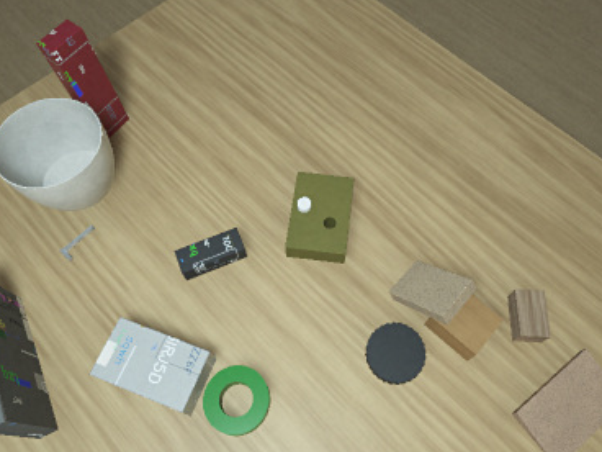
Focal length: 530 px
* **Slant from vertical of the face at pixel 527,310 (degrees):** 89 degrees
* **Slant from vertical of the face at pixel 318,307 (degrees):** 90 degrees
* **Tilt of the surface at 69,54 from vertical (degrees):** 0 degrees
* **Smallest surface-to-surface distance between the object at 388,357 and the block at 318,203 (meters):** 0.08 meters
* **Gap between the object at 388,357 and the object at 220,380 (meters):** 0.10 meters
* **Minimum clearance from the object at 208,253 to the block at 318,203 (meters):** 0.04 meters
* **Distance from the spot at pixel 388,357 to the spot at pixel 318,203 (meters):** 0.18 meters
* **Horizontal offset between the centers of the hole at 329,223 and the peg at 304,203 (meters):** 0.03 meters
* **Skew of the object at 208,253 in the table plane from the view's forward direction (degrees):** 70 degrees
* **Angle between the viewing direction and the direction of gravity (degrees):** 24 degrees
